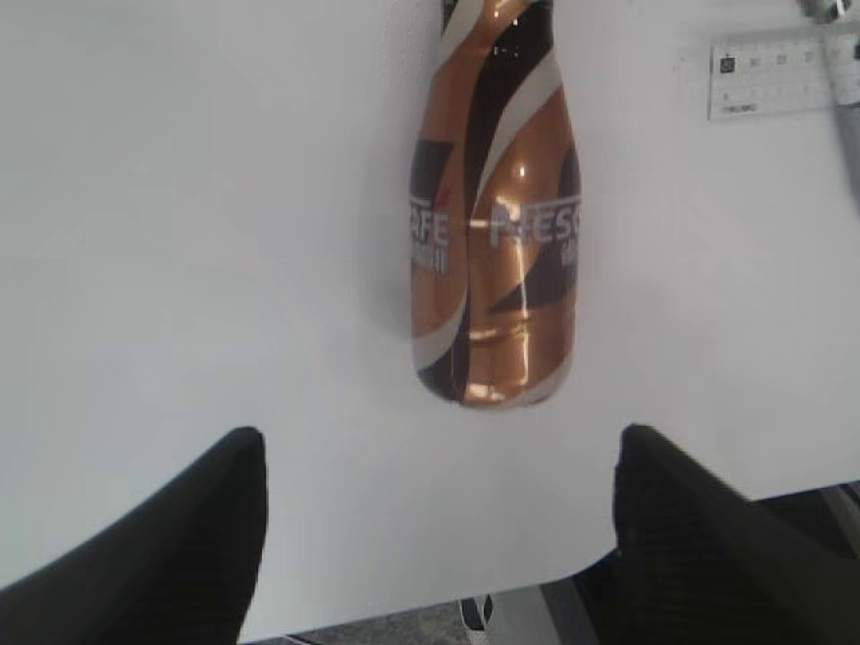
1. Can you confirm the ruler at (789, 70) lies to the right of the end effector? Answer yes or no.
yes
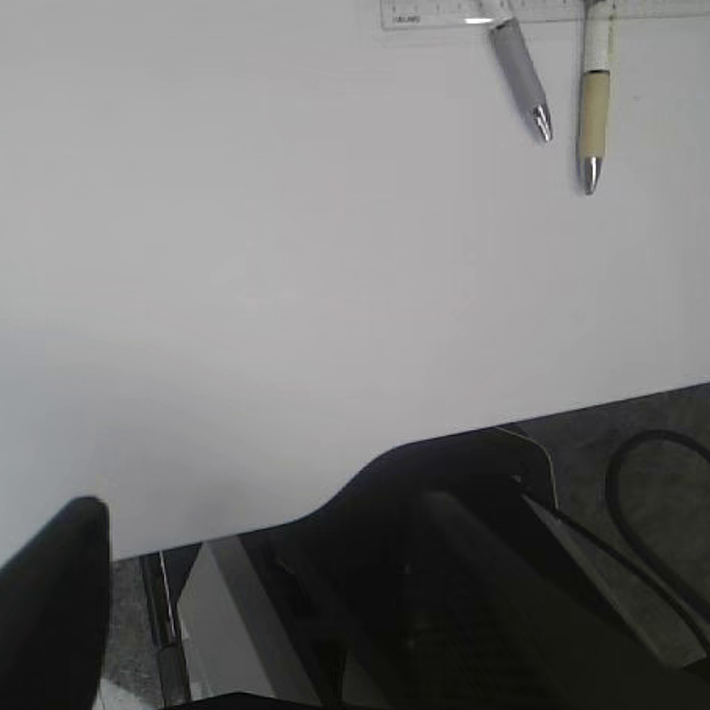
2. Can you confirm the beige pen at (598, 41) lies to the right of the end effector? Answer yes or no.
yes
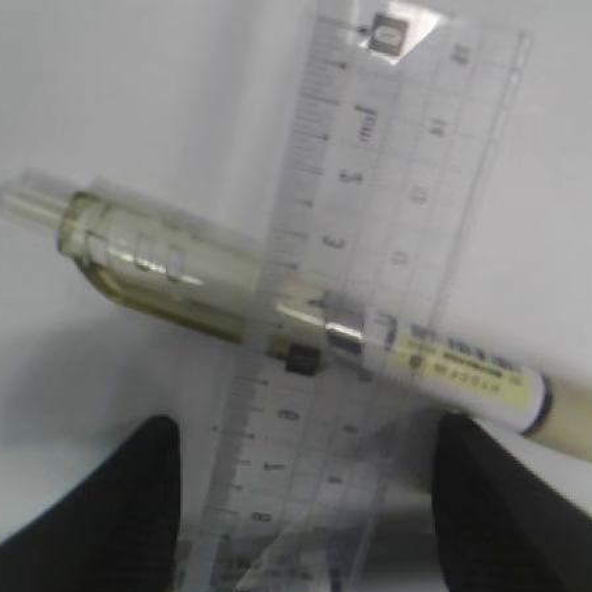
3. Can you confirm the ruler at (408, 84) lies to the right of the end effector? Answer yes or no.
yes
